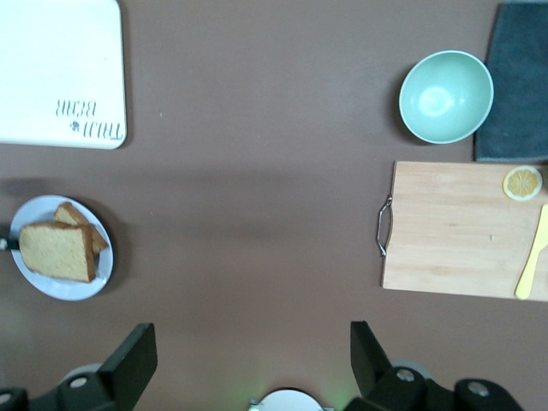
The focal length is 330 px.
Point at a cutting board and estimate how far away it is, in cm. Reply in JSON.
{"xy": [461, 237], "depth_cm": 57.6}
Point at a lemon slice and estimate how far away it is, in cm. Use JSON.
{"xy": [522, 183], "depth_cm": 54.0}
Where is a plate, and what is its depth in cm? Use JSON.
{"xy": [40, 209], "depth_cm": 64.6}
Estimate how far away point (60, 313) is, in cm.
73.7
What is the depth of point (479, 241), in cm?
57.4
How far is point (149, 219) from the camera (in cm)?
65.4
